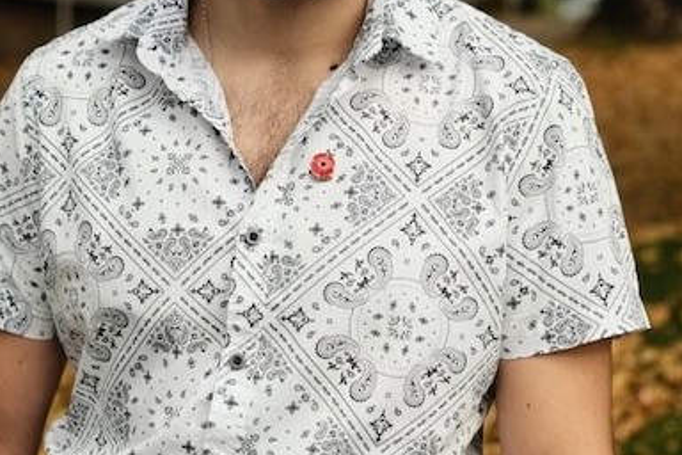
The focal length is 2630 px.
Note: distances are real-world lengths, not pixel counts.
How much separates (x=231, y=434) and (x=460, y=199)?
14.8 inches

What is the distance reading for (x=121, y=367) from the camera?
303 centimetres

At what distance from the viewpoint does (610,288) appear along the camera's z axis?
2.99 meters

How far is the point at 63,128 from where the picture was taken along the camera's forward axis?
124 inches

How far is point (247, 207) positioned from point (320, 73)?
21cm

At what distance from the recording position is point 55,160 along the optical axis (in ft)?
10.2

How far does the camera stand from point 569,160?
302cm

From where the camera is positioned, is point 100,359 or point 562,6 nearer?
point 100,359

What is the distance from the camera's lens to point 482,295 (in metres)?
2.98

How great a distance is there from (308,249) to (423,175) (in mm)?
162

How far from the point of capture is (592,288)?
9.80 feet

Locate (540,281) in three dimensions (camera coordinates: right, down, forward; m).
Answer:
(0.23, 0.06, 2.99)

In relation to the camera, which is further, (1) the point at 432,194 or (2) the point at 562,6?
(2) the point at 562,6

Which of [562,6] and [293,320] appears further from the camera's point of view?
[562,6]

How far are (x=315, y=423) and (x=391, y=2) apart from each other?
53 cm

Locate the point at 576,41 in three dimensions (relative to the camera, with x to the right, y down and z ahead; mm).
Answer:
(2071, -1633, 23063)

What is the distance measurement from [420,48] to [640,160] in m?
12.3

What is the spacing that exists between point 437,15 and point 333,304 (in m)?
0.39

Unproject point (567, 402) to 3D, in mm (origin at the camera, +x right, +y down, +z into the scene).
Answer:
(258, 199, 2997)

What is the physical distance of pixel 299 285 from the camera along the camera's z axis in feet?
9.75

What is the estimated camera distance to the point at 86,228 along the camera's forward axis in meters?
3.06
